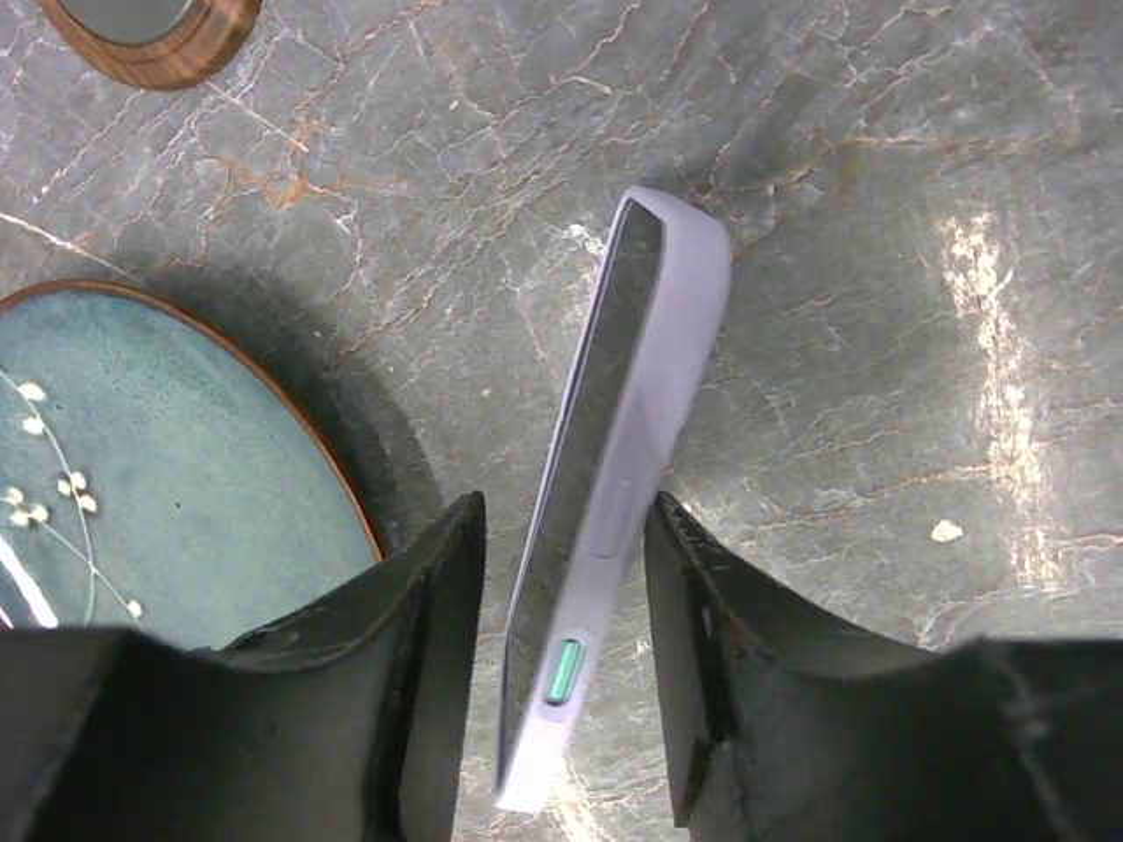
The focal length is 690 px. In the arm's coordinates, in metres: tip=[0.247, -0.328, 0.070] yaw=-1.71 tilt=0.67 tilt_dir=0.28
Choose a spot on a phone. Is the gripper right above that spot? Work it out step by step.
Phone: pixel (615, 509)
Going straight down, the gripper lands at: (627, 435)
Gap right in the image ≈ 0.012 m
Gap up in the image ≈ 0.002 m
Image right, in the arm's axes = (cos(yaw), sin(yaw)) = (cos(-1.71), sin(-1.71)) = (-0.139, -0.990)
Image up, in the arm's axes = (-sin(yaw), cos(yaw)) = (0.990, -0.139)
Move = gap right × image right + gap up × image up = 0.012 × (-0.139, -0.990) + 0.002 × (0.990, -0.139) = (0.000, -0.012) m
Goal = tip + move = (0.247, -0.328) + (0.000, -0.012) = (0.247, -0.340) m
Length of the move = √(0.000² + (-0.012)²) = 0.012 m
Lined up (within 0.02 m)? 0.012 < 0.02, so yes
